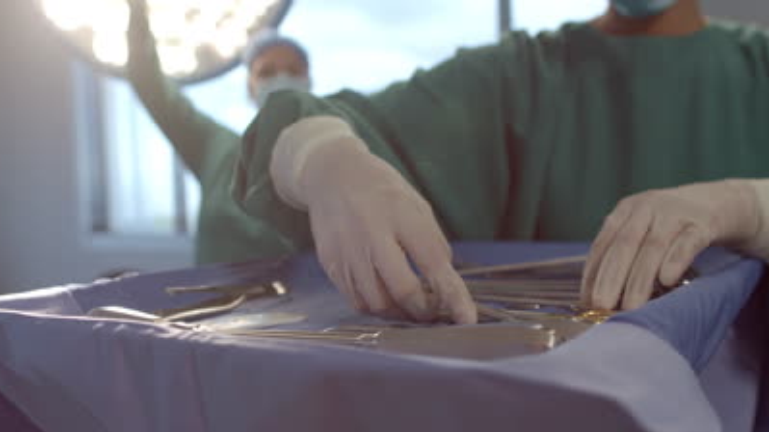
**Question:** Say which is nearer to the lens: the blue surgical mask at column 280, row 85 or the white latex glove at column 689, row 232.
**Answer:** The white latex glove

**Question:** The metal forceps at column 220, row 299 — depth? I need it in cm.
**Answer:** ~96.6 cm

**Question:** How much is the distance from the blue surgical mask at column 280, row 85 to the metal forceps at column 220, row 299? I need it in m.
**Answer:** ~1.291 m

